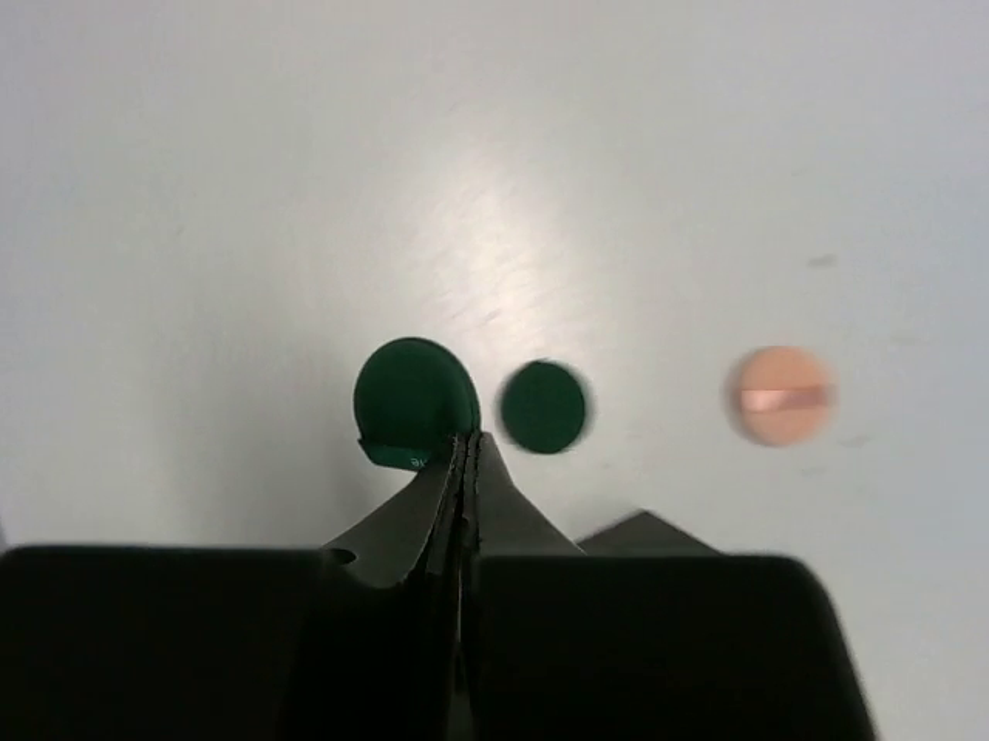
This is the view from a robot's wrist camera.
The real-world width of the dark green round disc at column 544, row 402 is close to 49 mm.
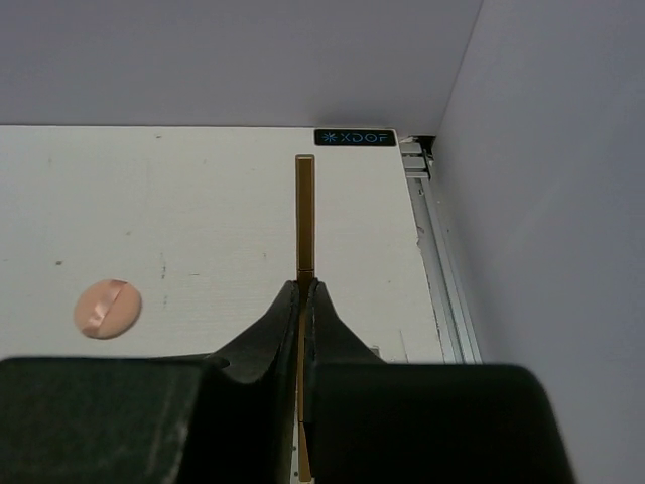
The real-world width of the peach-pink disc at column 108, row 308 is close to 62 mm.
